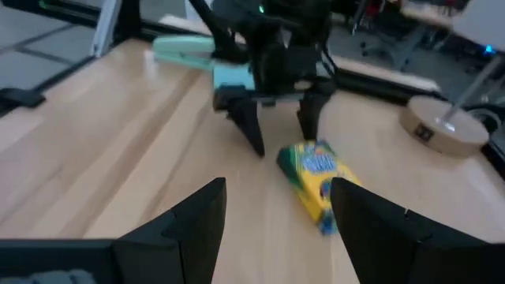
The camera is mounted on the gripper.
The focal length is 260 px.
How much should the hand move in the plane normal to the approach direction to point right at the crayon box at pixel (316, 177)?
Right: 2.4 in, then down: 3.3 in.
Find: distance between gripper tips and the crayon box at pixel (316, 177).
7.8 in.
